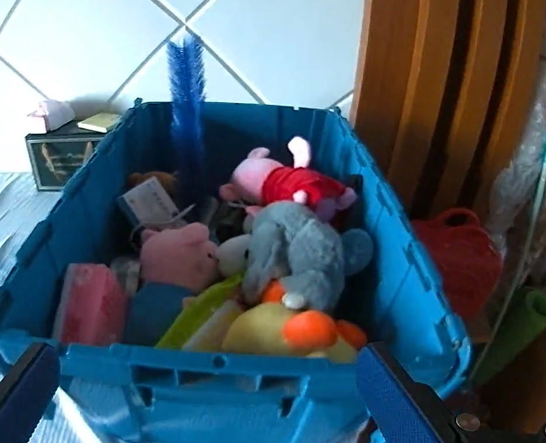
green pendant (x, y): Not found.
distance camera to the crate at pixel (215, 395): 0.259 metres.
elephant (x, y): (297, 250)
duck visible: Yes.
